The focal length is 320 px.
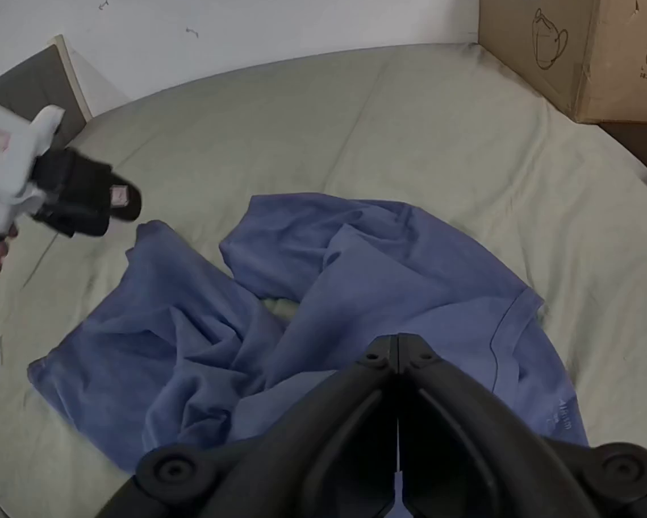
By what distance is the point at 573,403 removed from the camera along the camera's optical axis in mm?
162

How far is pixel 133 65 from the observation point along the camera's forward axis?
917 millimetres

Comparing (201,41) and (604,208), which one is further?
(201,41)

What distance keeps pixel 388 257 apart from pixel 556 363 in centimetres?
15.3

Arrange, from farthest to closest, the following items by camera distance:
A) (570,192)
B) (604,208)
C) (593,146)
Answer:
(593,146), (570,192), (604,208)

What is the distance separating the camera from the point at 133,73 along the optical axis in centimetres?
94.1

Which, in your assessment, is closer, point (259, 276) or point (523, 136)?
point (259, 276)

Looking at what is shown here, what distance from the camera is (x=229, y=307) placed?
11.09 inches

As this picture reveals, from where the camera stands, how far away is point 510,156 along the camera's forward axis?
359mm

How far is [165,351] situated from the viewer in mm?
275

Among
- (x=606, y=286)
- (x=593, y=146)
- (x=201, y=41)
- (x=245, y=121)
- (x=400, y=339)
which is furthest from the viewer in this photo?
(x=201, y=41)

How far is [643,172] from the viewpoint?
0.283m

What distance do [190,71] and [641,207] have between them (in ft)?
4.094

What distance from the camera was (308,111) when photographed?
1.815ft

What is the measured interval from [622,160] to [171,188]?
68.5cm

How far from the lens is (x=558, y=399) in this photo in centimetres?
16.6

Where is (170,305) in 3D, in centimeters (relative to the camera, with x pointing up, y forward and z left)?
(-4.8, 29.6, 14.9)

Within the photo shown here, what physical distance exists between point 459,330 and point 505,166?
0.832ft

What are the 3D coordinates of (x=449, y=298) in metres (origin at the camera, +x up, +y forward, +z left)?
(-0.033, 0.235, -0.095)

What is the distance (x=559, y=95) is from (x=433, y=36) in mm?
551

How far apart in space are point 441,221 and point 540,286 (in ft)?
0.363

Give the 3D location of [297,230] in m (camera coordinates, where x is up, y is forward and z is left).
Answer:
(0.028, 0.324, 0.027)

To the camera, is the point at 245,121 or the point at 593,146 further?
the point at 245,121
